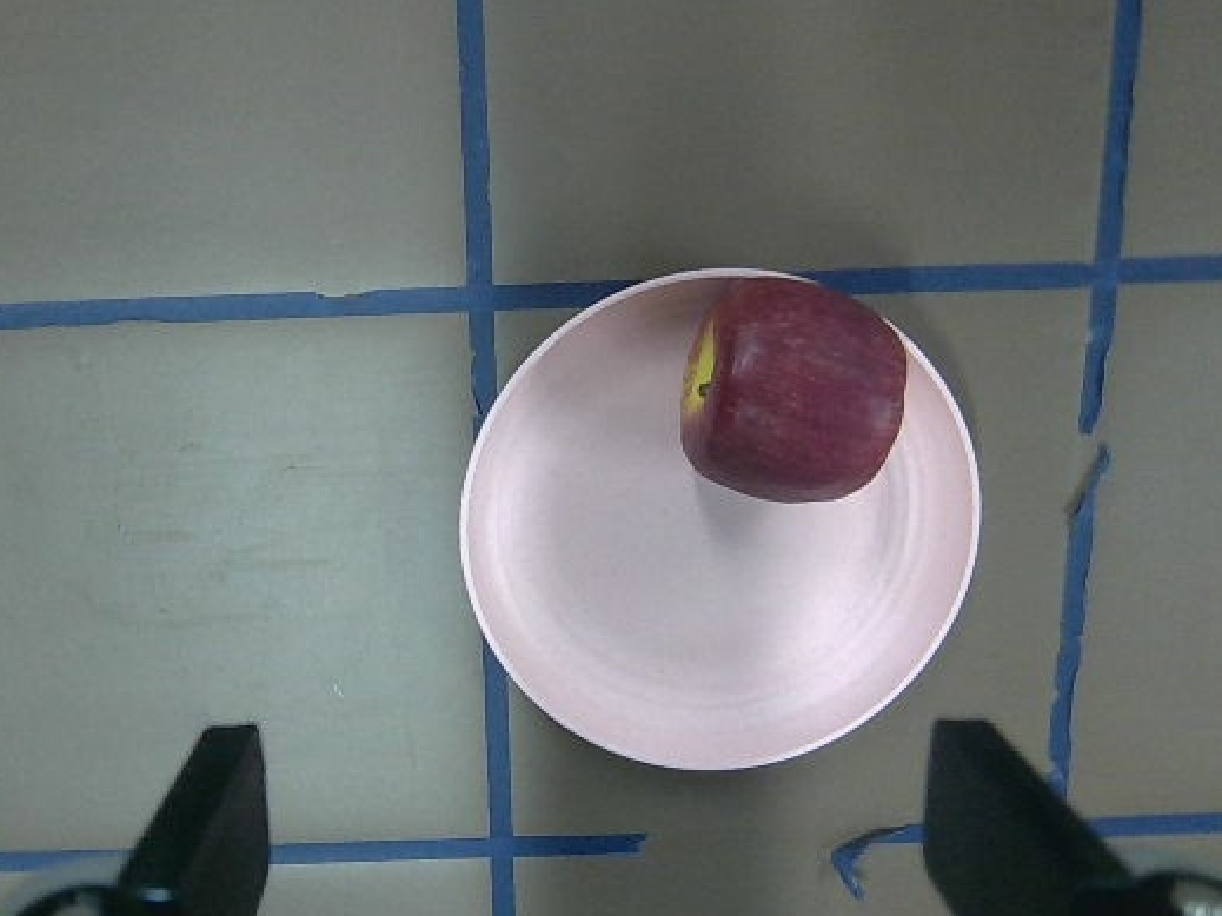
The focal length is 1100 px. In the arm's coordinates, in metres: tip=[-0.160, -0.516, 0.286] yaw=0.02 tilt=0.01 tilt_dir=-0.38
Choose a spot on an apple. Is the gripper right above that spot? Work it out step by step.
Apple: pixel (794, 380)
Where the gripper would land: (551, 434)
Offset right in the picture ≈ 0.078 m
Offset up in the picture ≈ 0.027 m
Picture right, in the arm's axes = (cos(yaw), sin(yaw)) = (cos(0.02), sin(0.02)) = (1.000, 0.020)
Picture up, in the arm's axes = (-sin(yaw), cos(yaw)) = (-0.020, 1.000)
Move = offset right × picture right + offset up × picture up = 0.078 × (1.000, 0.020) + 0.027 × (-0.020, 1.000) = (0.077, 0.029) m
Goal = tip + move = (-0.160, -0.516) + (0.077, 0.029) = (-0.083, -0.487) m
Distance to move = √(0.077² + 0.029²) = 0.082 m
Lined up (within 0.02 m)? 0.082 ≥ 0.02, so no
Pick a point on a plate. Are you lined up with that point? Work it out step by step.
Plate: pixel (700, 627)
Where the gripper would land: (551, 434)
Offset right in the picture ≈ 0.060 m
Offset up in the picture ≈ -0.083 m
Picture right, in the arm's axes = (cos(yaw), sin(yaw)) = (cos(0.02), sin(0.02)) = (1.000, 0.020)
Picture up, in the arm's axes = (-sin(yaw), cos(yaw)) = (-0.020, 1.000)
Move = offset right × picture right + offset up × picture up = 0.060 × (1.000, 0.020) + (-0.083) × (-0.020, 1.000) = (0.062, -0.082) m
Goal = tip + move = (-0.160, -0.516) + (0.062, -0.082) = (-0.098, -0.598) m
Distance to move = √(0.062² + (-0.082)²) = 0.103 m
Lined up (within 0.02 m)? 0.103 ≥ 0.02, so no
